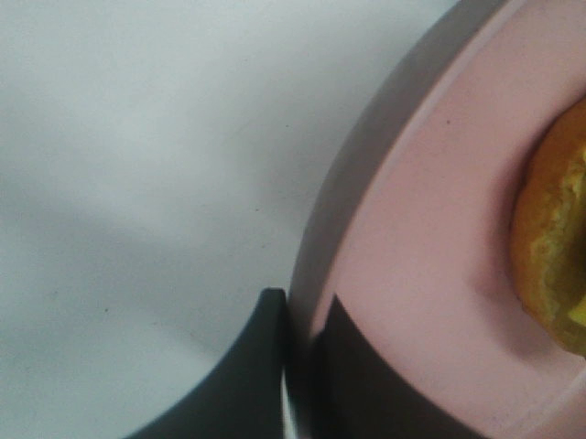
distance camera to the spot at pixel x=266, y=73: 8 in.
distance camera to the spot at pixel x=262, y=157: 9 in.
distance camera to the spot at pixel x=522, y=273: 5 in.
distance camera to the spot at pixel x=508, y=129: 5 in.
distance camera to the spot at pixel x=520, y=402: 6 in.
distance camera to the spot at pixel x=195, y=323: 9 in.
